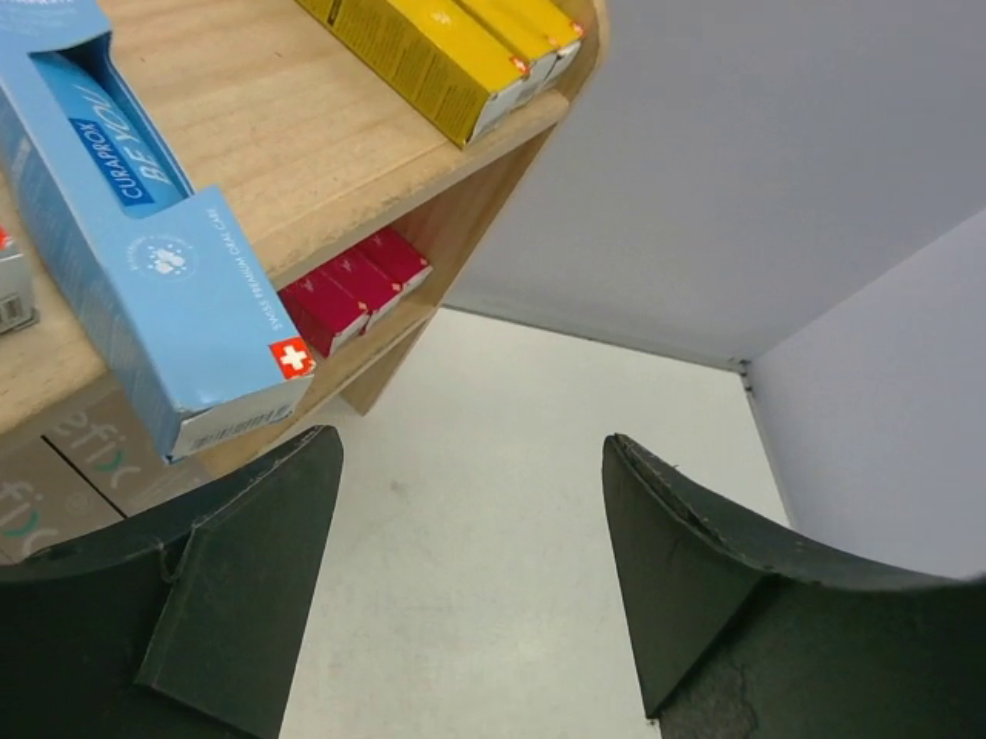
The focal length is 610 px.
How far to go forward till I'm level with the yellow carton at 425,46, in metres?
About 0.192 m, forward only.
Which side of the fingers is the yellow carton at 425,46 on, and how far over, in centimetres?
For the yellow carton at 425,46: 2.5 cm to the left.
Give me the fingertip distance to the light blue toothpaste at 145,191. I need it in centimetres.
About 11.1 cm from the light blue toothpaste at 145,191.
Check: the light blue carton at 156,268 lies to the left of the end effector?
yes
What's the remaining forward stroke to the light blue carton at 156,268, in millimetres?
Roughly 33 mm.
